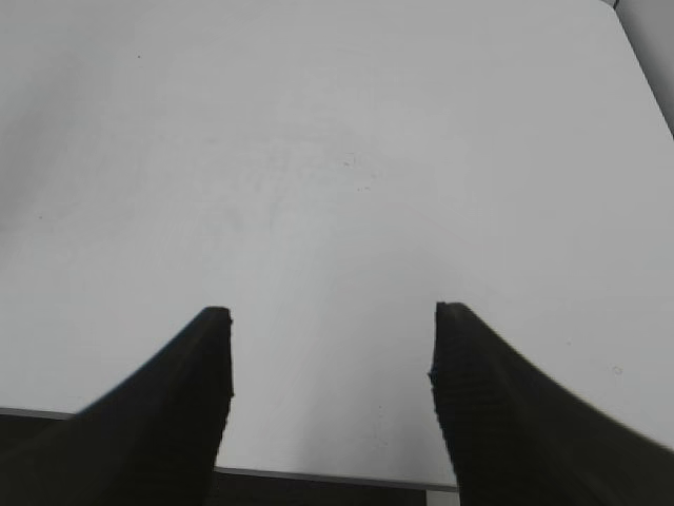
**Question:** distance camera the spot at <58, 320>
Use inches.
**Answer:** About 14.8 inches from the camera.

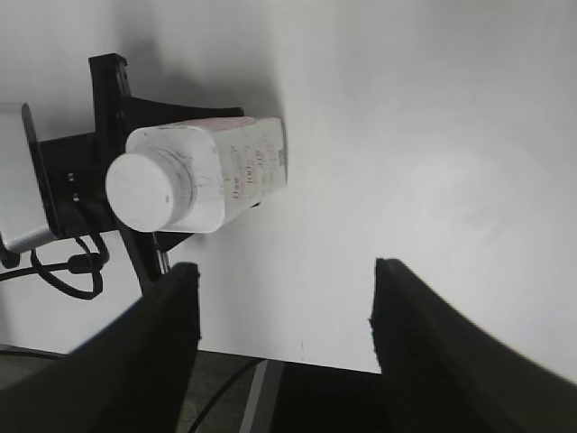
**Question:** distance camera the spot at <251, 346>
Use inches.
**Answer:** About 14.5 inches from the camera.

